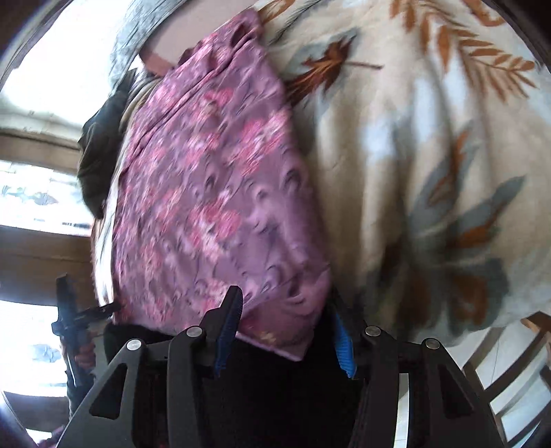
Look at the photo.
Depth reading at the blanket located at (430, 155)? Reply in plain English. The blanket located at (430, 155) is at a depth of 4 inches.
need distance the blanket located at (430, 155) to pixel (250, 320)
Reply in plain English. Straight-line distance, the blanket located at (430, 155) to pixel (250, 320): 5 inches.
Checking: how far is pixel (134, 120) from my camera right now? Reply in plain English. The camera is separated from pixel (134, 120) by 18 inches.
Estimate how far from the lens pixel (250, 320) is. Reply in plain English. The range from the camera to pixel (250, 320) is 4 inches.
Tell me the distance between pixel (144, 162) and pixel (134, 120). Reply in plain English. From pixel (144, 162) to pixel (134, 120) it is 12 inches.
Give me the depth of pixel (429, 186). Reply in plain English. Looking through the camera, pixel (429, 186) is about 4 inches away.
